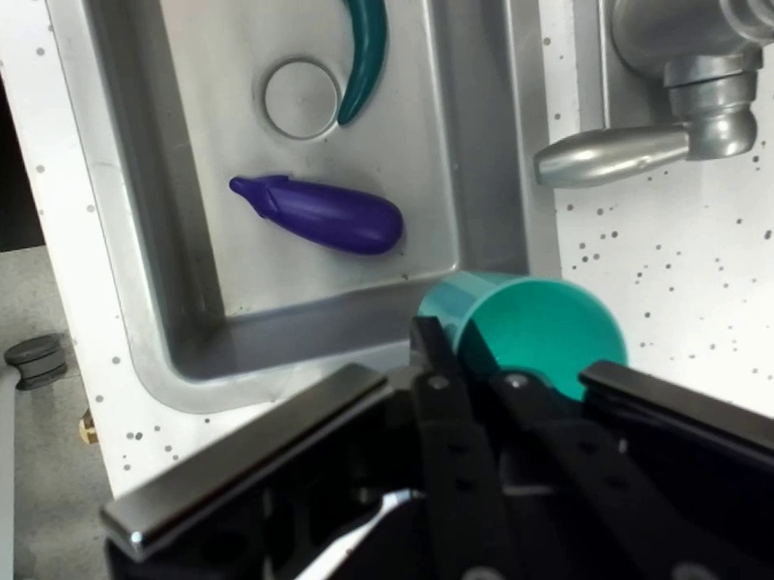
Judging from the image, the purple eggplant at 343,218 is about 82 millimetres long.
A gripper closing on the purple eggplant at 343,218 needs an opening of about 27 millimetres.
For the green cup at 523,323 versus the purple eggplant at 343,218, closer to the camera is the green cup.
